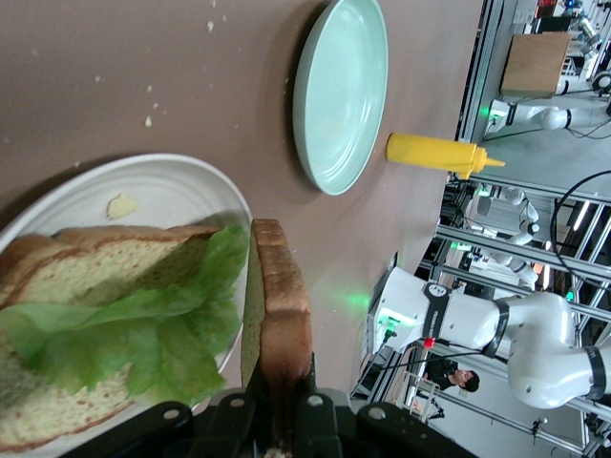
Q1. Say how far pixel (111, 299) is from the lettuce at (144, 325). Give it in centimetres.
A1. Roughly 2.4 centimeters

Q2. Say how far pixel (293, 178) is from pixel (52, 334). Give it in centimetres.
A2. Roughly 26.1 centimeters

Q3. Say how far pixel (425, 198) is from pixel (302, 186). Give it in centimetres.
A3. Roughly 81.6 centimeters

